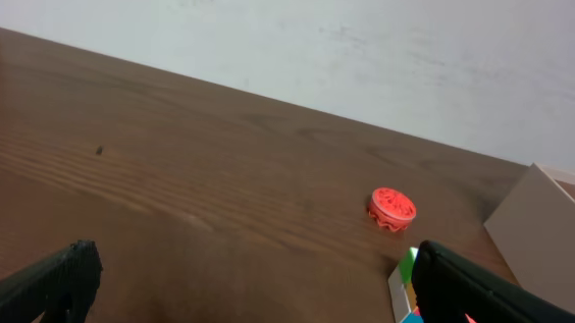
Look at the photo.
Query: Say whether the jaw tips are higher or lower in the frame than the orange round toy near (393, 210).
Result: Lower
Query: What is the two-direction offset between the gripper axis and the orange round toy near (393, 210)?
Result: Right by 16.1 centimeters; down by 16.3 centimeters
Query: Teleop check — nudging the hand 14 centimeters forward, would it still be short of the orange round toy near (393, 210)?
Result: Yes
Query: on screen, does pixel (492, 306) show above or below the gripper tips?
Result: Below
